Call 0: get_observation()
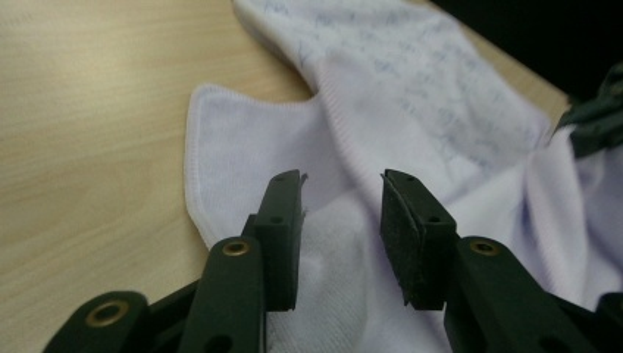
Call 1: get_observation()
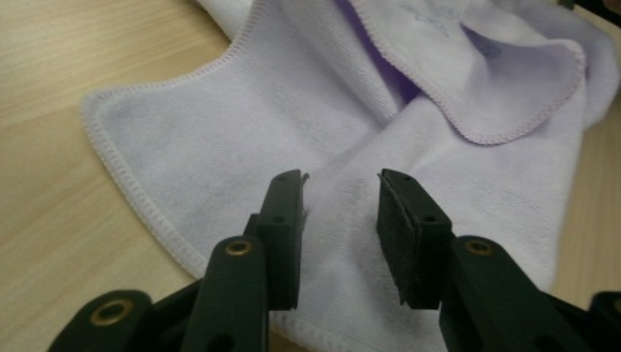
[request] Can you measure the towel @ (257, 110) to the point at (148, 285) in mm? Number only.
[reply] 94
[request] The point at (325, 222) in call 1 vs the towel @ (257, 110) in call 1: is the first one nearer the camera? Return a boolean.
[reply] True
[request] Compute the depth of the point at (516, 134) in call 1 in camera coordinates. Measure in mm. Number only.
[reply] 182
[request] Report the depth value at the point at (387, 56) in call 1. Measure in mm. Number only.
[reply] 156
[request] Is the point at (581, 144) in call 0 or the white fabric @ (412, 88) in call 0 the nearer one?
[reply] point at (581, 144) in call 0
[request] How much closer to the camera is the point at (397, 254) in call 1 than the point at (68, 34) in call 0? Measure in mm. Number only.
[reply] 104
